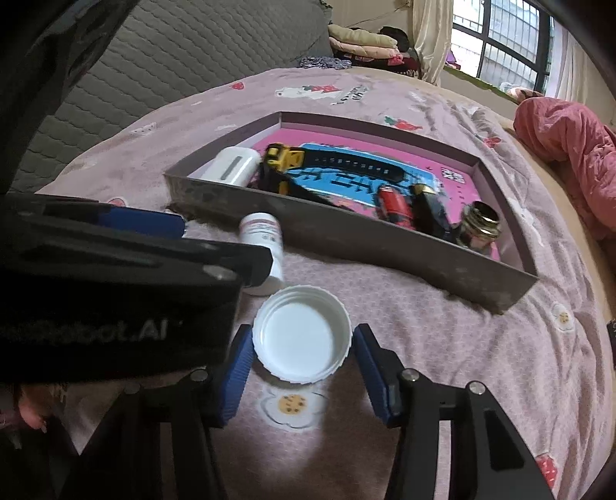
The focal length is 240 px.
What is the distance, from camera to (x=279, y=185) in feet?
0.528

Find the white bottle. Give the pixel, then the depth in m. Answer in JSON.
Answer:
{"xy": [261, 234], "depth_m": 0.135}

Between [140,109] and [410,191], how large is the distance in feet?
2.327

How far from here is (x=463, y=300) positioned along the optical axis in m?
0.130

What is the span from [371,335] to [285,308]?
4.7cm

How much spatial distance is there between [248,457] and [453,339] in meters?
0.128

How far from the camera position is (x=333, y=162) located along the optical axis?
0.684 feet

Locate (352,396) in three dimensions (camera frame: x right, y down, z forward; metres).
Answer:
(0.024, 0.065, 0.106)

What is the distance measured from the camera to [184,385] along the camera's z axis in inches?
2.63

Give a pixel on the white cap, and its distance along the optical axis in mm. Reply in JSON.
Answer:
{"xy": [302, 334], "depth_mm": 118}

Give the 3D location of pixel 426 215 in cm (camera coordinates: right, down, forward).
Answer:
(8.6, -3.8, 15.0)

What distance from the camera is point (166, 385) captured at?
10.4 cm

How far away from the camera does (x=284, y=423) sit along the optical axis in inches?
3.92

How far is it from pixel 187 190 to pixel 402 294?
0.577 feet

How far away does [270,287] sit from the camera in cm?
13.1

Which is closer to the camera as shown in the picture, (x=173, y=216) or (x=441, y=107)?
(x=173, y=216)

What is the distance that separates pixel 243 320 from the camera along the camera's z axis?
13.0 cm

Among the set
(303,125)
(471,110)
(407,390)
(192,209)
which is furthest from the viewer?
(471,110)

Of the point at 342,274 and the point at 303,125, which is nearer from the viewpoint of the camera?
the point at 342,274
